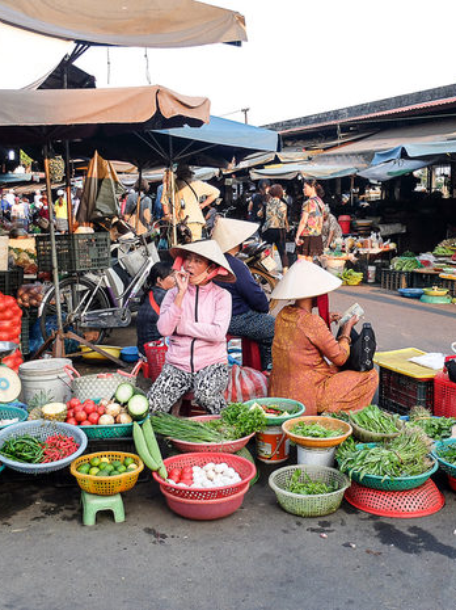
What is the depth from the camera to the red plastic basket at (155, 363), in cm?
561.3
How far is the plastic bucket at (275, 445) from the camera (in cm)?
434.0
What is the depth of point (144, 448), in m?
3.69
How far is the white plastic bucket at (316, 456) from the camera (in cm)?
392.6
